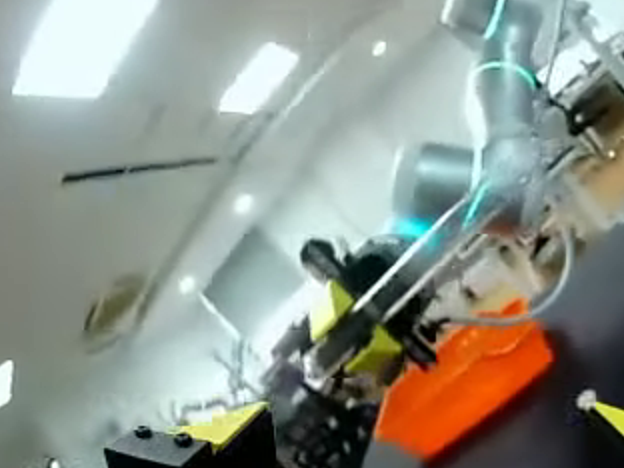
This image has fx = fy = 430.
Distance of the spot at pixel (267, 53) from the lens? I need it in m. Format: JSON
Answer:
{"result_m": 2.942}
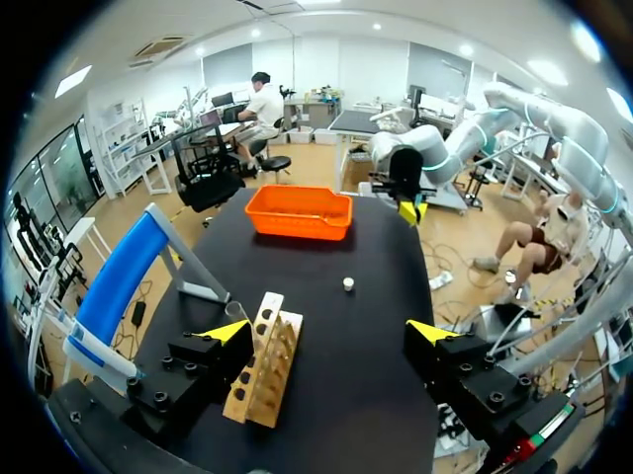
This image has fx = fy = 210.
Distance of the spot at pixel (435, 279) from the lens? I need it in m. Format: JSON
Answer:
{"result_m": 1.412}
